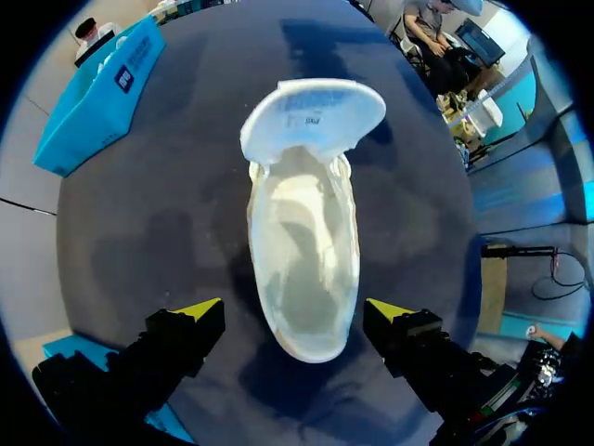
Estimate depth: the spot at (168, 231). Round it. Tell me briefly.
About 23 centimeters from the camera.
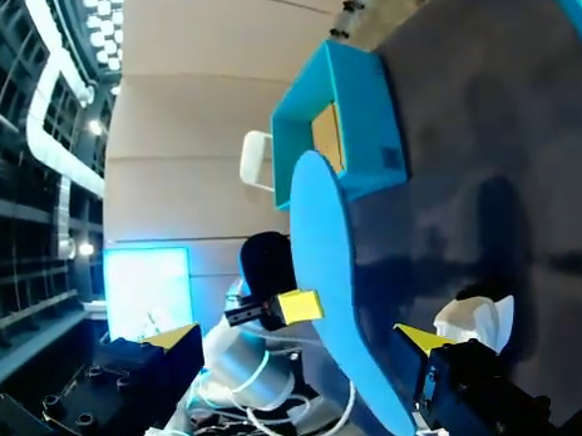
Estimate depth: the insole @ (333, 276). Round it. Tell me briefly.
About 18 centimeters from the camera.
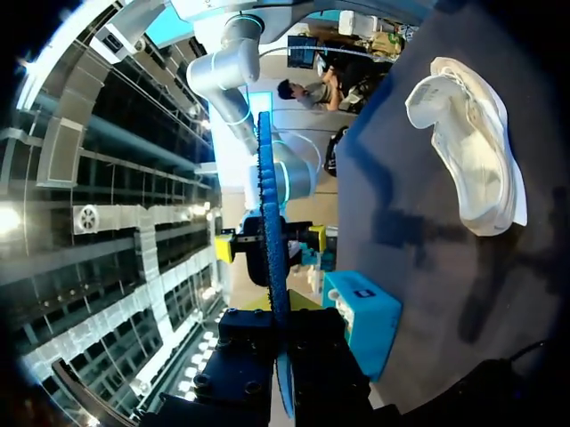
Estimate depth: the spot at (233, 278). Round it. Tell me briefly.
About 269 centimeters from the camera.
